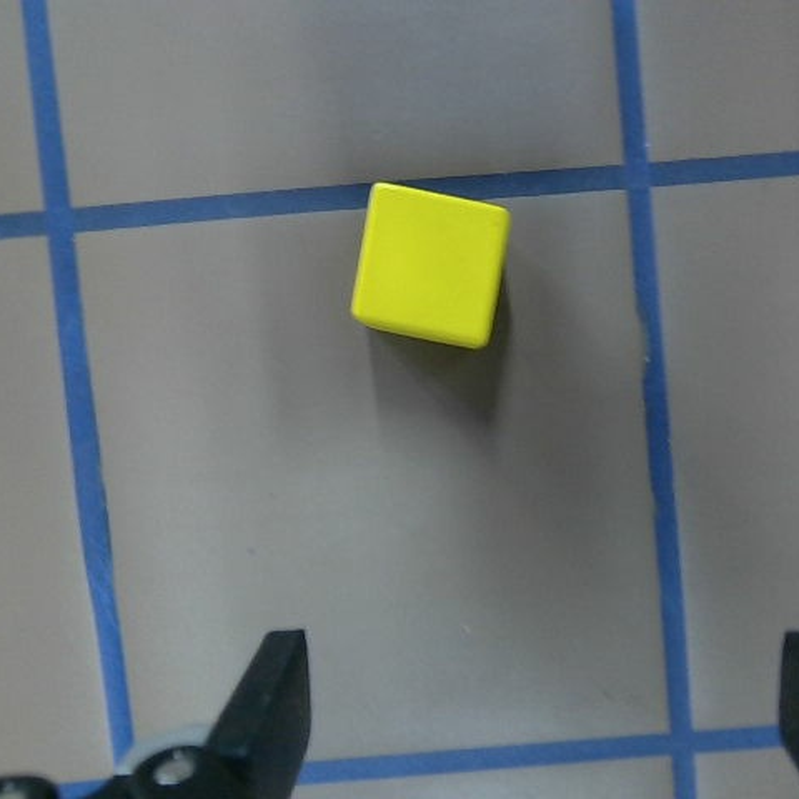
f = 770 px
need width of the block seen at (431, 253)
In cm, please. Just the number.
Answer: 4.9
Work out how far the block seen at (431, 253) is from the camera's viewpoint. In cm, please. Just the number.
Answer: 26.9
